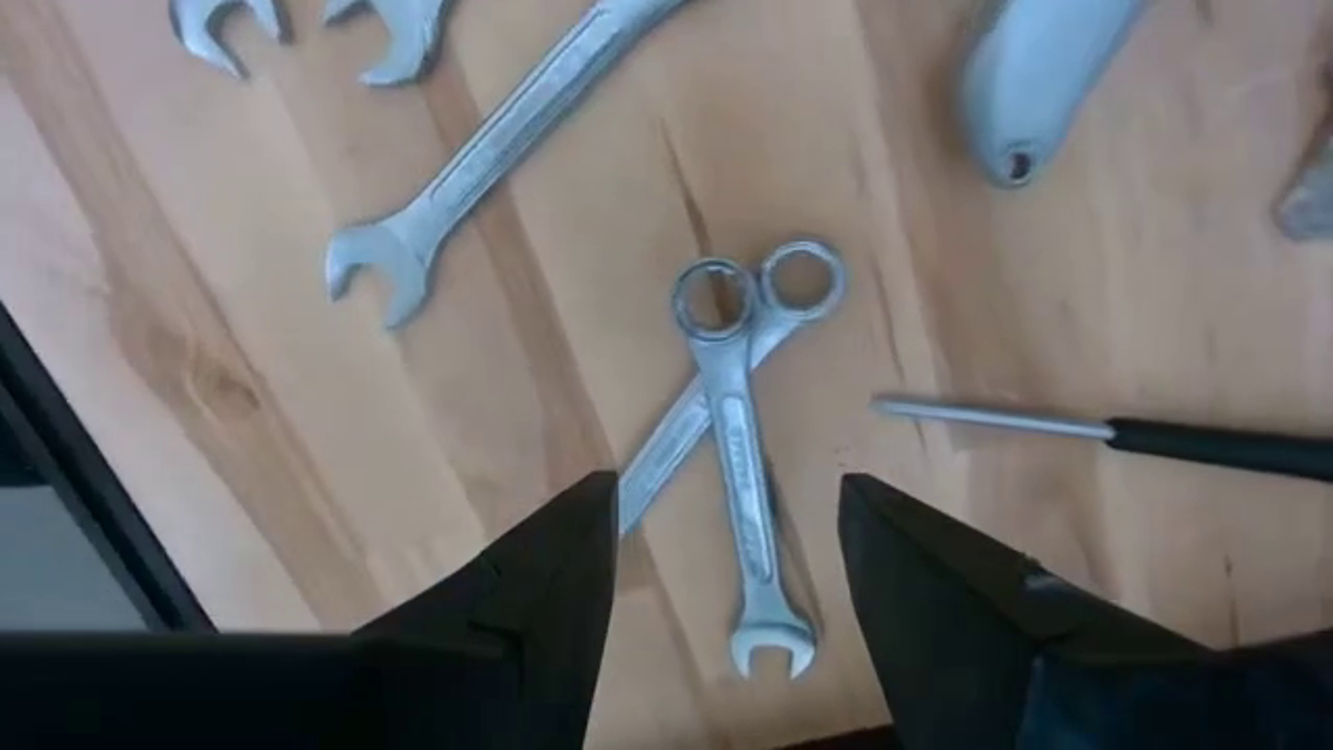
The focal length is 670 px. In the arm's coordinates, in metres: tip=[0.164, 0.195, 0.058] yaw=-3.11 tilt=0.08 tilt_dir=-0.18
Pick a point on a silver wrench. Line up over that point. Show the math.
Silver wrench: at (780, 319)
Where the gripper would land: (735, 370)
Gap right in the picture: about 0.010 m
Gap up in the picture: about 0.012 m
Picture right, in the arm's axes = (cos(yaw), sin(yaw)) = (cos(-3.11), sin(-3.11)) = (-1.000, -0.032)
Picture up, in the arm's axes = (-sin(yaw), cos(yaw)) = (0.032, -1.000)
Move = gap right * picture right + gap up * picture up = 0.010 * (-1.000, -0.032) + 0.012 * (0.032, -1.000) = (-0.010, -0.012) m
Target = tip + move = (0.164, 0.195) + (-0.010, -0.012) = (0.154, 0.183) m
Length of the move = sqrt((-0.010)^2 + (-0.012)^2) = 0.016 m
Lined up before moving (within 0.02 m)? 0.016 < 0.02, so yes
